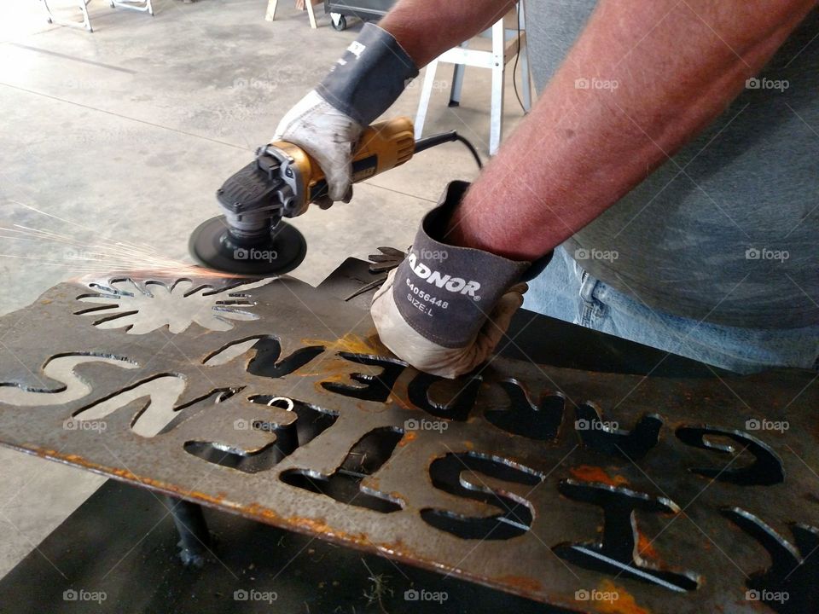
In terms of distance to the camera, between the white leather work glove seen at <447, 299> and the angle grinder seen at <291, 199> the larger belongs to the angle grinder.
The cut-out flower shape seen at <167, 306> sits eighty-one centimetres from the camera.
The actual distance between the white leather work glove seen at <447, 299> and the point at <775, 117> is close to twenty-seven centimetres.
